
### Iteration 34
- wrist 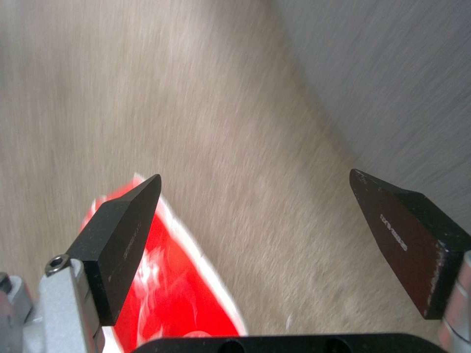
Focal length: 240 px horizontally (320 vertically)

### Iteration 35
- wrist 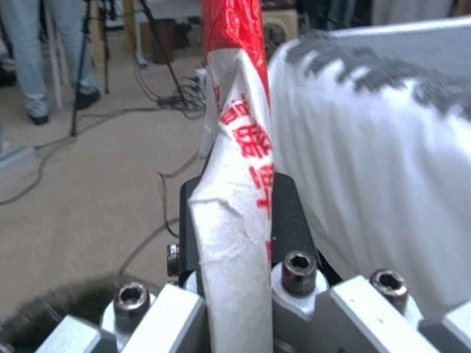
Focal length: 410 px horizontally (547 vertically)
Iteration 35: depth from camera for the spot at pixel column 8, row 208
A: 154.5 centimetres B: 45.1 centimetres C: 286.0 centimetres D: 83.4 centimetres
A
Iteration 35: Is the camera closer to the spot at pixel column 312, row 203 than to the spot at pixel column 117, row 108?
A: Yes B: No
A
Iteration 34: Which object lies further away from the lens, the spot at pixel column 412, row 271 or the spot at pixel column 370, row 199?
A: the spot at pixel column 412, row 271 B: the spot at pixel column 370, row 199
B
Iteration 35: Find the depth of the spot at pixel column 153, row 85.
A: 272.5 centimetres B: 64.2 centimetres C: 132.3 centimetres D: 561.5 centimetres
A
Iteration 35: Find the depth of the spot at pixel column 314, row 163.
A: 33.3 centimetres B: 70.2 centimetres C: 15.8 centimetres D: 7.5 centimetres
B
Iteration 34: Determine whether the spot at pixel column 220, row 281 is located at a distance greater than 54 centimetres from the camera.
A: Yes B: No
B
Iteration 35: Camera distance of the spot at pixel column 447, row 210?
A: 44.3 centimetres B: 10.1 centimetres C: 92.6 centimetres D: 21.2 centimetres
A
